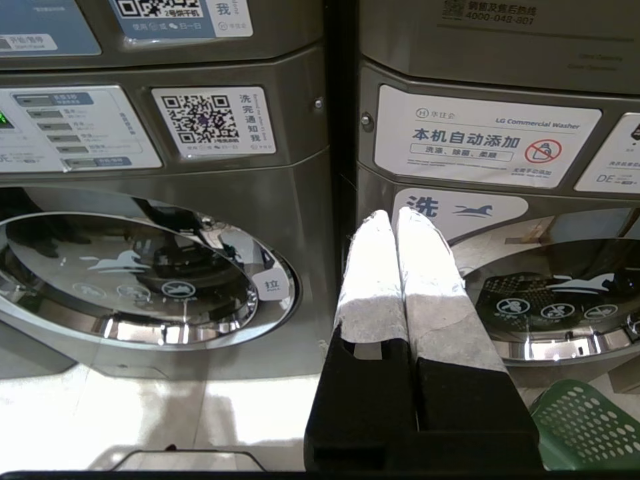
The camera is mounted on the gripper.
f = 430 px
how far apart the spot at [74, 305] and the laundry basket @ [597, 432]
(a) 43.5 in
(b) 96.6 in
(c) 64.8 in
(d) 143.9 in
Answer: a
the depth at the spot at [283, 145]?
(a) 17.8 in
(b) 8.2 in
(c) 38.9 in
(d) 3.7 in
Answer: a
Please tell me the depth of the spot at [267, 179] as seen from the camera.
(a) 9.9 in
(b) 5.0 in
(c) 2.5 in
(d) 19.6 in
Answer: d
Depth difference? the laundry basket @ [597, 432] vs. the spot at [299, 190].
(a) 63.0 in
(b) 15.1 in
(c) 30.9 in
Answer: b
